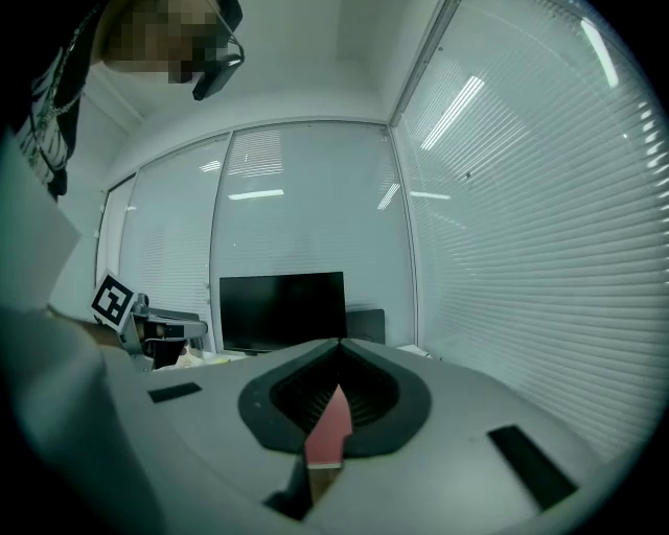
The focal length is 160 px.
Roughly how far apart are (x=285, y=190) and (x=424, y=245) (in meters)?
0.888

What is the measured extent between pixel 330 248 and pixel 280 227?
12.68 inches

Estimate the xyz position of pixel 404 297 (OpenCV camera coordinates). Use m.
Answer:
(0.404, 0.201, 0.895)

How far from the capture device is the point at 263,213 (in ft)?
2.913

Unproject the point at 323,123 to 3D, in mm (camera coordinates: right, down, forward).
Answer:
(-103, -1092, 988)

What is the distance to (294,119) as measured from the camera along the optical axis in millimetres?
952

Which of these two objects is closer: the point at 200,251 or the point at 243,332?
the point at 243,332

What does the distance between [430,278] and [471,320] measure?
0.319 m

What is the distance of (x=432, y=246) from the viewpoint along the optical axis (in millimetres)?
743

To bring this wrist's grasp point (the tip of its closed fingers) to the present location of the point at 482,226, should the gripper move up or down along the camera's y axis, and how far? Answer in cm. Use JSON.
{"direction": "up", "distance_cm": 18.8}

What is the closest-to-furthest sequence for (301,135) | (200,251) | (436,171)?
(436,171)
(200,251)
(301,135)

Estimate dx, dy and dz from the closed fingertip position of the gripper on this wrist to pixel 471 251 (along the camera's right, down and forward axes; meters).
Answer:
(0.525, -0.101, 0.389)

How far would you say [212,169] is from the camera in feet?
2.941

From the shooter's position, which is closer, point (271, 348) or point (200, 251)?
point (271, 348)

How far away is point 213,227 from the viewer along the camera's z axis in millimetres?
861

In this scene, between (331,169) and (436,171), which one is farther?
(331,169)

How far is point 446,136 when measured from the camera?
1.664 feet

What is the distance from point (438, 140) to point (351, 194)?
0.566m

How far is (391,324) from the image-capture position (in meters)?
0.874

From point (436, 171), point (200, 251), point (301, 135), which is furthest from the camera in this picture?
point (301, 135)

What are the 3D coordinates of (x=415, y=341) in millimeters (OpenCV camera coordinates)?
(489, 481, 864)

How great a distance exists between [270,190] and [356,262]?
0.706m

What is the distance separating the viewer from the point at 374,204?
3.076 feet

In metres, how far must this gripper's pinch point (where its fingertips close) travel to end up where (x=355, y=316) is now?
0.762

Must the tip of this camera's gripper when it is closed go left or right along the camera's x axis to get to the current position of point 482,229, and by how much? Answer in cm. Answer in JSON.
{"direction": "right", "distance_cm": 52.8}

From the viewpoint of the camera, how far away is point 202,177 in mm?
887

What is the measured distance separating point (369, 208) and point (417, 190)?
0.308 m
